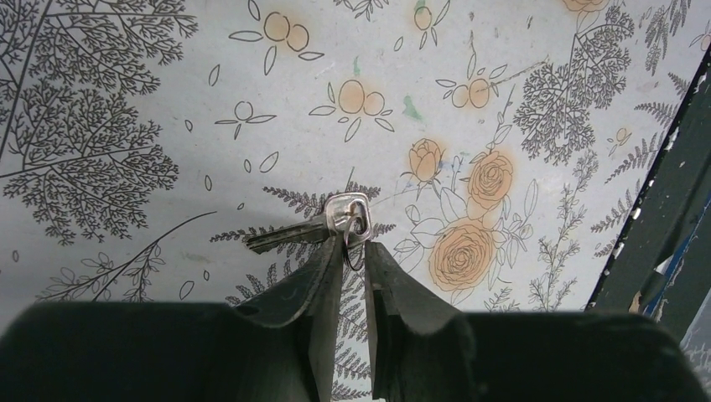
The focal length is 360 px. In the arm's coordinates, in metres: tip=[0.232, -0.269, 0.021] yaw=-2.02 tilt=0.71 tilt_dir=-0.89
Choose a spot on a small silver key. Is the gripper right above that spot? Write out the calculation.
Small silver key: pixel (346, 205)
Spot straight below the gripper: (345, 244)
Offset right in the picture: about 0.001 m
Offset up in the picture: about 0.017 m
Picture right, in the arm's axes = (cos(yaw), sin(yaw)) = (cos(-2.02), sin(-2.02)) = (-0.434, -0.901)
Picture up, in the arm's axes = (-sin(yaw), cos(yaw)) = (0.901, -0.434)
Move = offset right * picture right + offset up * picture up = 0.001 * (-0.434, -0.901) + 0.017 * (0.901, -0.434) = (0.015, -0.008) m
Target = tip + move = (0.232, -0.269) + (0.015, -0.008) = (0.247, -0.277) m
Length of the move = sqrt(0.015^2 + (-0.008)^2) = 0.017 m
Lined up (within 0.02 m)? 0.017 < 0.02, so yes
